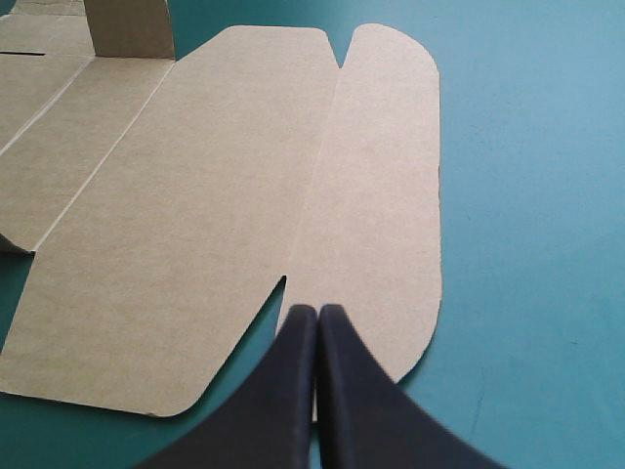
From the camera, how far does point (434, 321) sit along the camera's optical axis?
290 mm

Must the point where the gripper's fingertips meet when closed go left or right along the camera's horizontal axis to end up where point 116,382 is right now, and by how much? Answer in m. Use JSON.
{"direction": "left", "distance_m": 0.109}

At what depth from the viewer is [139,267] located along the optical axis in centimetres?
32.8

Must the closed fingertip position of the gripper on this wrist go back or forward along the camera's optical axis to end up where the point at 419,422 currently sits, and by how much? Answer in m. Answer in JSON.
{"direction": "back", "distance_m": 0.050}

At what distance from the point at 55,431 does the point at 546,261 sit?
30.6cm

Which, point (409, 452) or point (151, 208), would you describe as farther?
point (151, 208)

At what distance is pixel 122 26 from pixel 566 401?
511mm

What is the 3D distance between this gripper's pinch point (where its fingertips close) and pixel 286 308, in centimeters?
18.0

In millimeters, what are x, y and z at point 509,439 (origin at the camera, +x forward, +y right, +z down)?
(242, 98, 113)

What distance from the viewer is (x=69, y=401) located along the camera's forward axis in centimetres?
26.4

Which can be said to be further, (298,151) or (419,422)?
(298,151)

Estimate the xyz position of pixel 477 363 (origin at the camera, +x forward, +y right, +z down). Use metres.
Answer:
(0.271, 0.092, 0.085)

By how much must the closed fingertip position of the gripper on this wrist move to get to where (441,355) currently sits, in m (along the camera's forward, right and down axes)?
(0.153, 0.073, 0.049)

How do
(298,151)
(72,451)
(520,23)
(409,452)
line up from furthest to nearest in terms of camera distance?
(520,23)
(298,151)
(72,451)
(409,452)

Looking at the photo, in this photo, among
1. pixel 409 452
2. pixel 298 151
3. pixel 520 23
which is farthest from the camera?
pixel 520 23

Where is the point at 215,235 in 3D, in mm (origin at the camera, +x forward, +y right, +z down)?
(345, -69, 17)

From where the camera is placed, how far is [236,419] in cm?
7.1

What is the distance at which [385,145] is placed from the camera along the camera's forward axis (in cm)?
41.3

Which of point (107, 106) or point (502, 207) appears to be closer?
point (502, 207)

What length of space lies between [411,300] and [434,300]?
0.045ft

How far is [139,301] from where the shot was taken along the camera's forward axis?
0.308 meters

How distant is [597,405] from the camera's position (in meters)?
0.252

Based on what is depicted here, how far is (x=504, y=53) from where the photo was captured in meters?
0.514

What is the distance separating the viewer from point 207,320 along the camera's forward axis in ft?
0.970

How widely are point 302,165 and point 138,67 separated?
0.242 m

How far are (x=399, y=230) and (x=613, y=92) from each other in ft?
0.900

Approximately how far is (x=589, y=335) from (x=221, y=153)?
0.975ft
